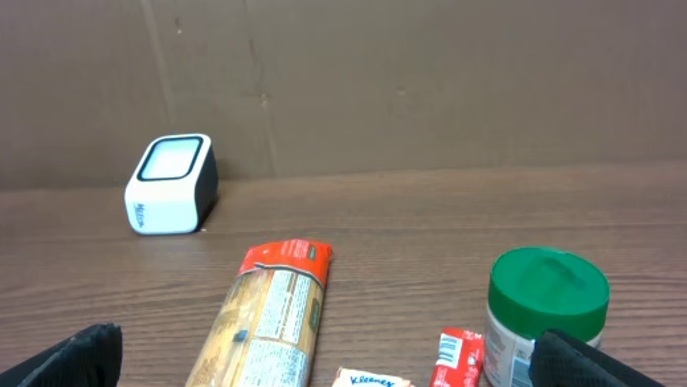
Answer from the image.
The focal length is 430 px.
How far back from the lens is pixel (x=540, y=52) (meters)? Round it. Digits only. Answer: 0.55
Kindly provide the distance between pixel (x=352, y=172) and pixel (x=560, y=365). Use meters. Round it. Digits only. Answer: 0.56
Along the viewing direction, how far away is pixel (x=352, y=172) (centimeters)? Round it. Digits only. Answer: 64
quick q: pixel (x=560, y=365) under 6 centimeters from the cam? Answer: No.
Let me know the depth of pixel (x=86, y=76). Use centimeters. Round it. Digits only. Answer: 61
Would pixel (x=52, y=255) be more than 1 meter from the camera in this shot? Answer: No.
